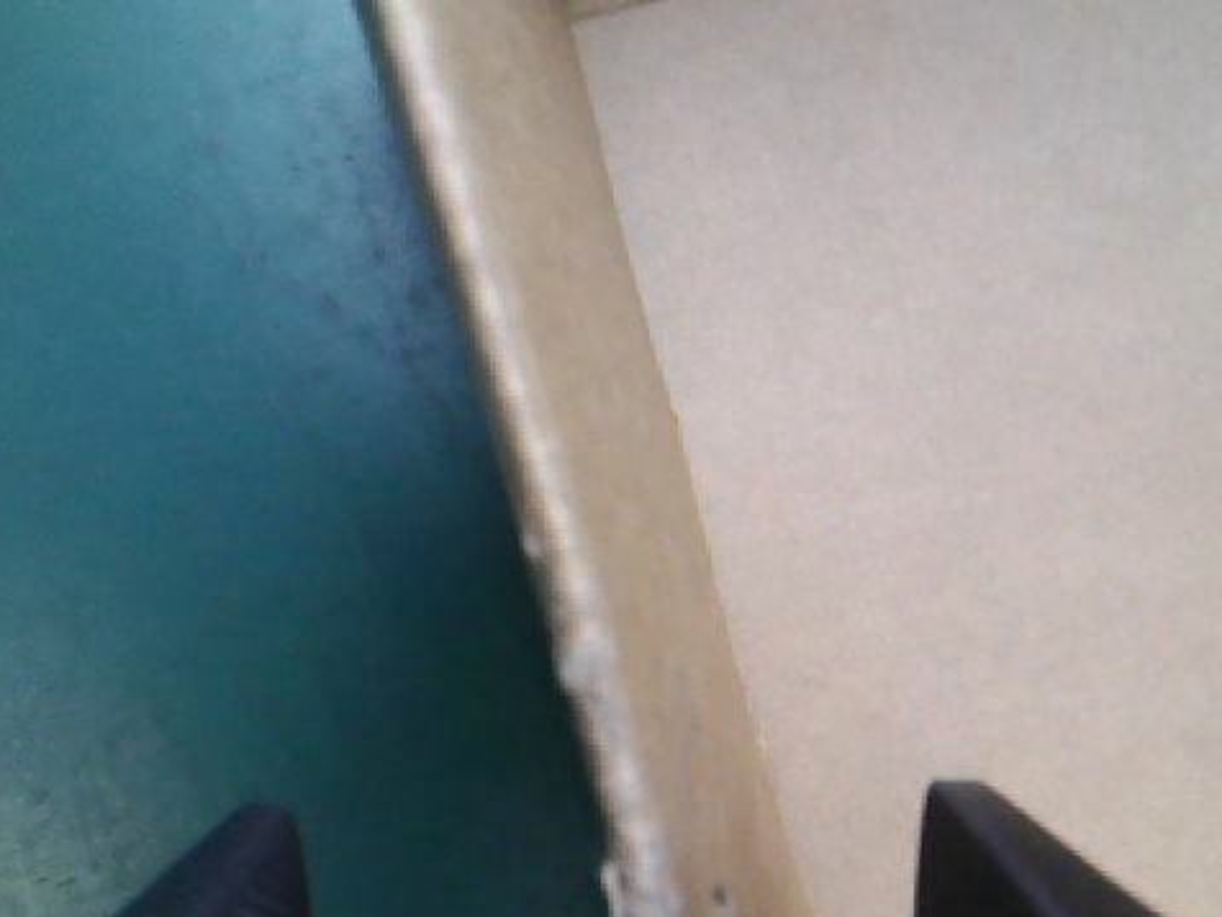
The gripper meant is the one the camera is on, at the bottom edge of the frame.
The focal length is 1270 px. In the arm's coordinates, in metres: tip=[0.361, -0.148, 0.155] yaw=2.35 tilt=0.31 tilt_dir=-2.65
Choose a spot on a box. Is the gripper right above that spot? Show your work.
Box: at (958, 358)
Going straight down, the gripper lands at: (563, 727)
Offset right in the image ~ 0.061 m
Offset up in the image ~ 0.055 m
Image right, in the arm's axes = (cos(yaw), sin(yaw)) = (cos(2.35), sin(2.35)) = (-0.703, 0.711)
Image up, in the arm's axes = (-sin(yaw), cos(yaw)) = (-0.711, -0.703)
Move = offset right * image right + offset up * image up = 0.061 * (-0.703, 0.711) + 0.055 * (-0.711, -0.703) = (-0.082, 0.005) m
Target = tip + move = (0.361, -0.148) + (-0.082, 0.005) = (0.279, -0.143) m
Length of the move = sqrt((-0.082)**2 + 0.005**2) = 0.082 m
Lined up (within 0.02 m)? 0.082 >= 0.02, so no
